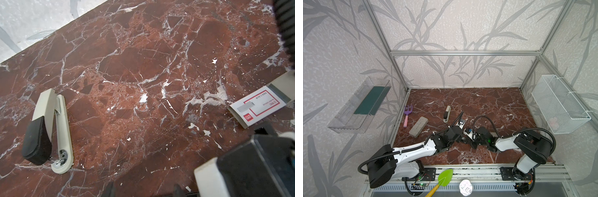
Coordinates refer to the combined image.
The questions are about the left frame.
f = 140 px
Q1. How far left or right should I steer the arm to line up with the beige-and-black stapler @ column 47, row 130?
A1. left 149 mm

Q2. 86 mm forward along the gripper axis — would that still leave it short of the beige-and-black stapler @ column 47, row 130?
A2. yep

